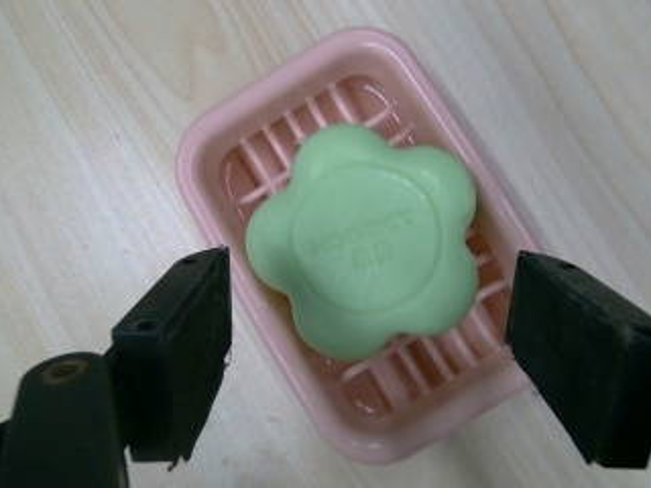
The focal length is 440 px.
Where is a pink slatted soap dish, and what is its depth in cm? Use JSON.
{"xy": [212, 153], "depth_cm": 14.1}
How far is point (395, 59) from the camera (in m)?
0.135
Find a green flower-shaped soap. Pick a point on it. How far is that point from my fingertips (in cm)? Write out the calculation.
Where the fingertips would meet: pixel (361, 269), depth ≈ 11.2 cm
Green flower-shaped soap: pixel (365, 253), depth ≈ 11.5 cm
Ahead = object depth - fingertip depth = 11.5 - 11.2 = 0.3 cm
Right of the fingertips ≈ 0.1 cm
Down from the fingertips ≈ -0.4 cm
Straight-line distance = √(ahead² + right² + down²) = √(0.3² + 0.1² + (-0.4)²) = 0.5 cm
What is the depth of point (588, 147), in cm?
16.0
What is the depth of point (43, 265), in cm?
17.5
